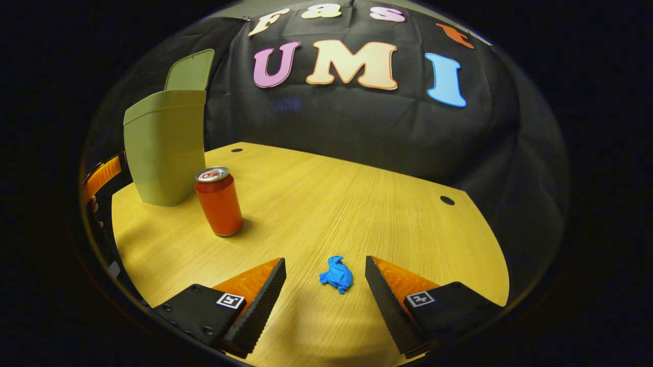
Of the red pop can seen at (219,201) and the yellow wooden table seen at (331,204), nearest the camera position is the red pop can.
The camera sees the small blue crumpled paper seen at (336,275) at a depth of 7 inches.
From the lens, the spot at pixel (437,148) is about 18 inches away.
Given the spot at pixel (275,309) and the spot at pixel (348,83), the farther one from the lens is the spot at pixel (348,83).
